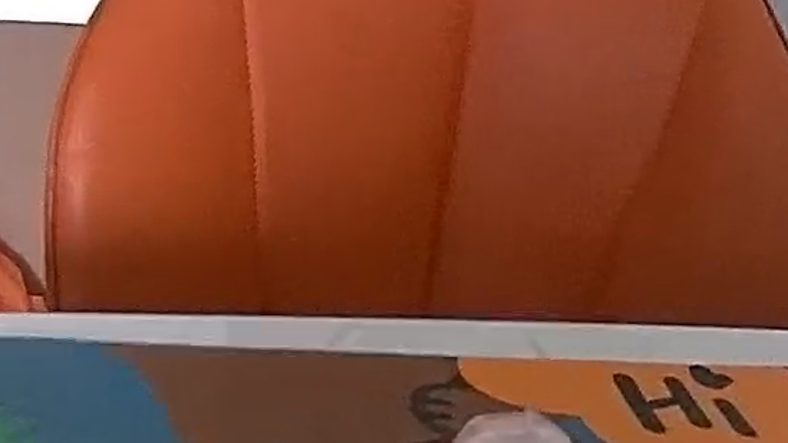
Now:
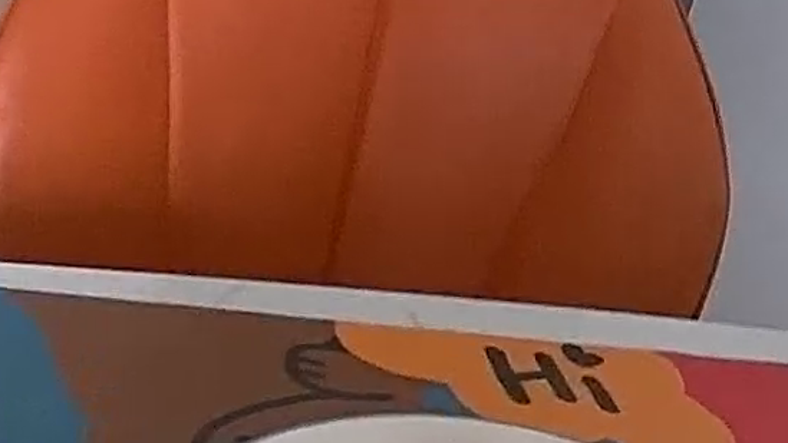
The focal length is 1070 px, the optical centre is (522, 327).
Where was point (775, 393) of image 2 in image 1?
out of view
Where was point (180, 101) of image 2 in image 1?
[263, 130]
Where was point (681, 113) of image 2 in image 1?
[776, 116]
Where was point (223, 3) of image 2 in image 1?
[302, 27]
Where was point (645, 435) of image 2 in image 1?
out of view
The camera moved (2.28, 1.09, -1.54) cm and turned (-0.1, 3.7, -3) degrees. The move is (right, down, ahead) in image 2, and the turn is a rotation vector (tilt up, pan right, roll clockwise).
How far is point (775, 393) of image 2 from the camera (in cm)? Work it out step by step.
Same point in image 1: out of view, so can't triangulate
Depth ≈ 48.7 cm
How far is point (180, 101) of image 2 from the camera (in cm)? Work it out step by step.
Same point in image 1: (263, 130)
Lens distortion: too large to triangulate
Depth ≈ 61.3 cm
